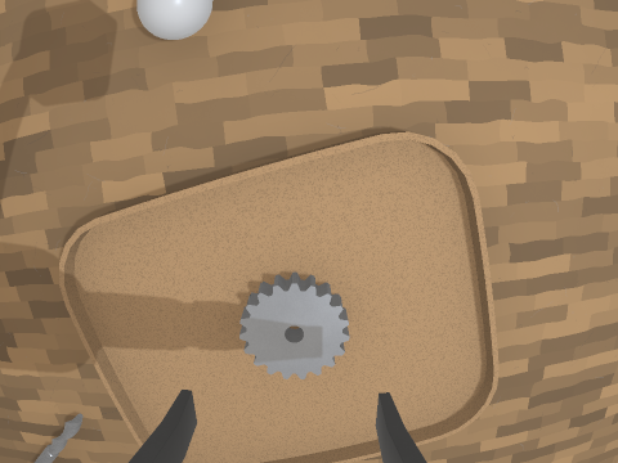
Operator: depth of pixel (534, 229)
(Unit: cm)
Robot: Somewhere near 21.2 cm.
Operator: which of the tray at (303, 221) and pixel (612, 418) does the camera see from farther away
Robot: That would be pixel (612, 418).
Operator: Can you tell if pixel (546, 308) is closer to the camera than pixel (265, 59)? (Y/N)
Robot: N.
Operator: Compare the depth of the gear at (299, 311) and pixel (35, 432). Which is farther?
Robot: Pixel (35, 432) is deeper.
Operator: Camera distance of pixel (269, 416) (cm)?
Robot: Its depth is about 23.7 cm.
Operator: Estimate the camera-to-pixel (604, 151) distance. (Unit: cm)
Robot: 20.1 cm.
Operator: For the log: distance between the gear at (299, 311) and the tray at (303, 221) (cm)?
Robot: Estimated: 4.4 cm.
